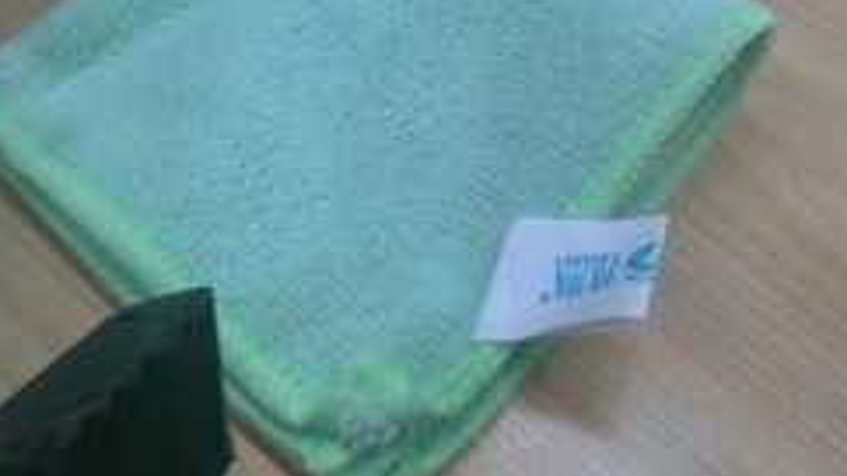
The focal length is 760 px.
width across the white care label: 1.9 cm.
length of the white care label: 2.7 cm.
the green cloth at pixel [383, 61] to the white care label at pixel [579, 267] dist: 6.1 cm.
